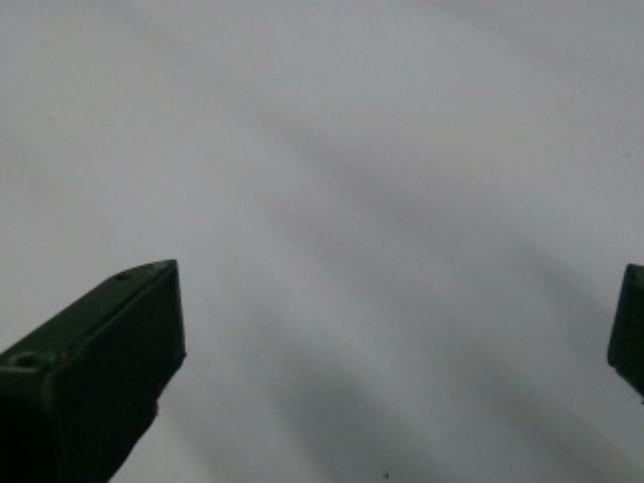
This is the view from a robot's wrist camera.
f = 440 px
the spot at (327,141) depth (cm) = 16.6
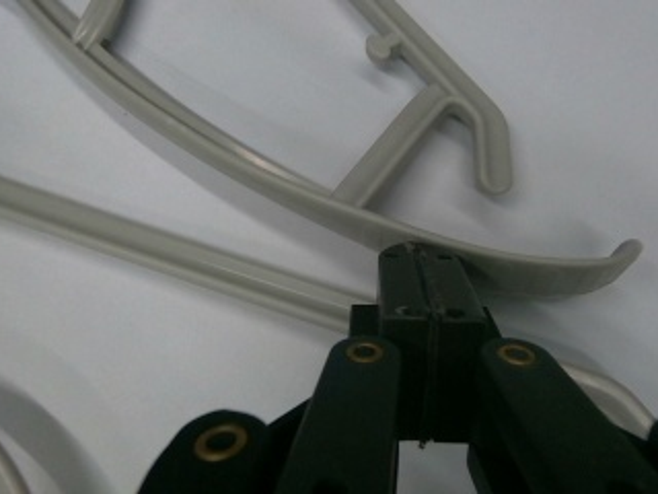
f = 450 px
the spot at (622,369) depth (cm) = 11.0
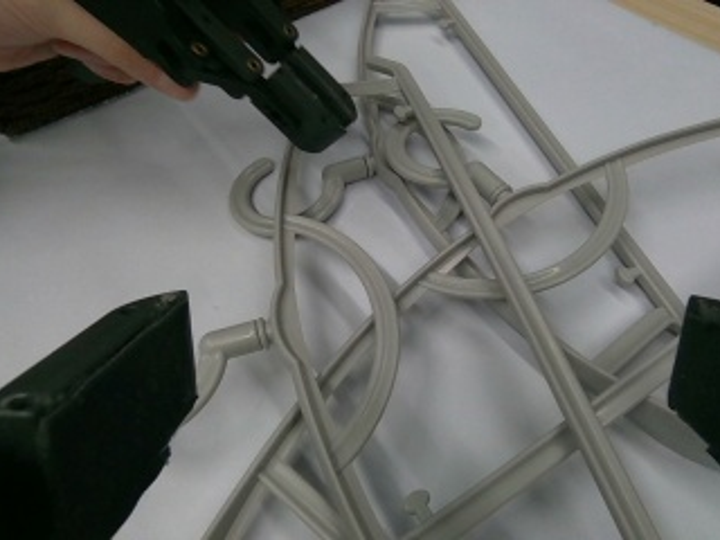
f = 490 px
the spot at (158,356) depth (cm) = 7.6
